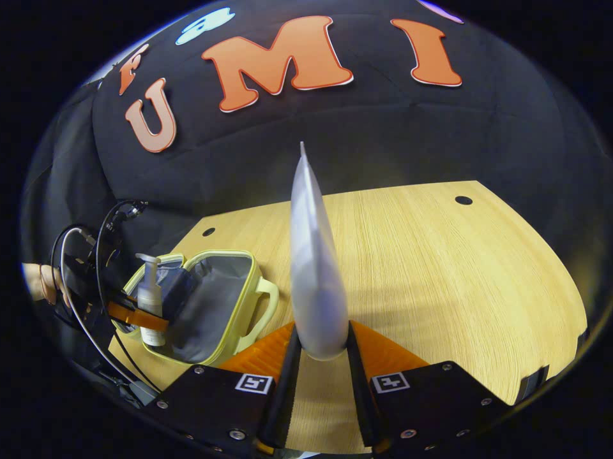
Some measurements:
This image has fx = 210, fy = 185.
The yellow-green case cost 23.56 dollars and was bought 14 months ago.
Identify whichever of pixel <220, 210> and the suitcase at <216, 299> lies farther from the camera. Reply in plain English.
Pixel <220, 210> is farther.

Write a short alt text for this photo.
A gripper holds up a pale, pointed object in front of a wooden table with an open yellow-green case on it.

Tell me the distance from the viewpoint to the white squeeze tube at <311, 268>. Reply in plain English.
Estimated at 9.6 centimeters.

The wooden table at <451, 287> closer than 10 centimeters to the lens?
No.

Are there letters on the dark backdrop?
Yes, there are several large letters on the dark backdrop.

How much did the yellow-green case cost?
The yellow-green case cost 23.56 dollars.

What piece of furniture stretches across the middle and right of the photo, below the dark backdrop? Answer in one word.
Table

